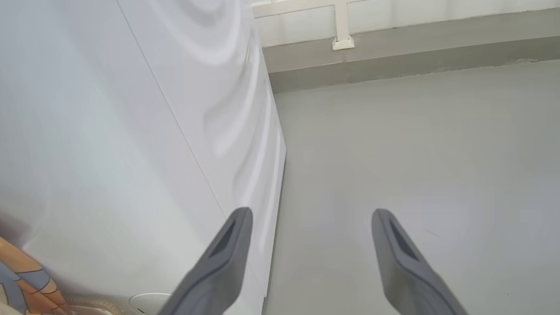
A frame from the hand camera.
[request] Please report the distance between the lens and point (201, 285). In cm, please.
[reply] Around 7.2 centimeters
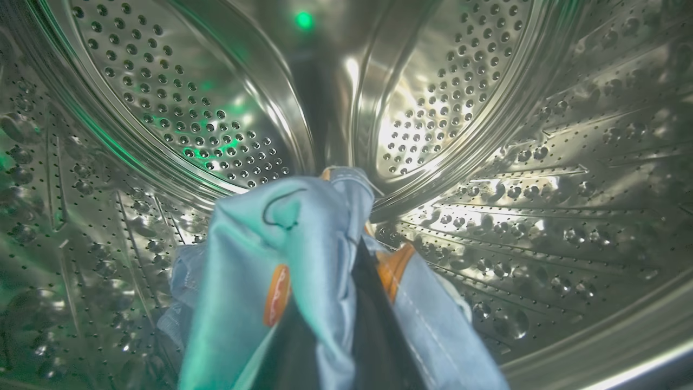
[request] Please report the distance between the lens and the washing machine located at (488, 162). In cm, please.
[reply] Around 31.4 centimeters
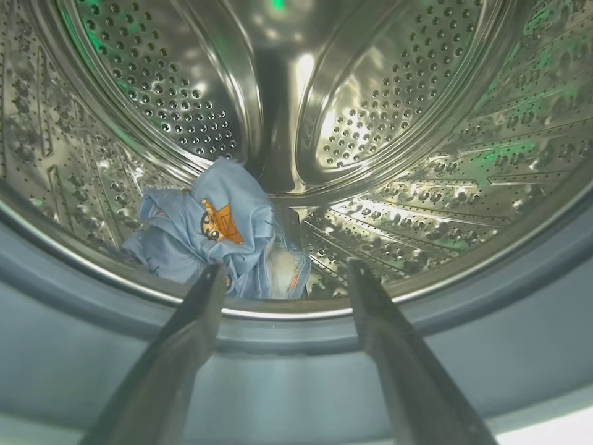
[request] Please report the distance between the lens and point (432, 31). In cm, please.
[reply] Around 34.5 centimeters
